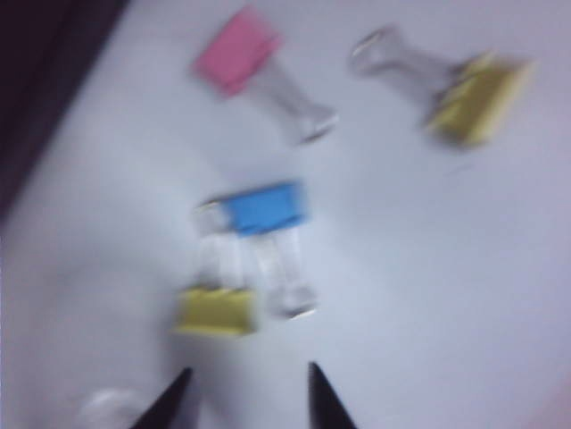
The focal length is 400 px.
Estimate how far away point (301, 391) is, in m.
0.148
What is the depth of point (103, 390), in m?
0.167
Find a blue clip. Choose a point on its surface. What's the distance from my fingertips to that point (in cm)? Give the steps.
Where the fingertips would meet: pixel (253, 378), depth ≈ 9.5 cm
Blue clip: pixel (270, 209), depth ≈ 13.9 cm
Forward = object depth − fingertip depth = 13.9 − 9.5 = 4.4 cm
Right of the fingertips ≈ 0.2 cm
Down from the fingertips ≈ -4.0 cm
Distance = √(forward² + right² + down²) = √(4.4² + 0.2² + (-4.0)²) = 5.9 cm
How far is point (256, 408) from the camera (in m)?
0.152
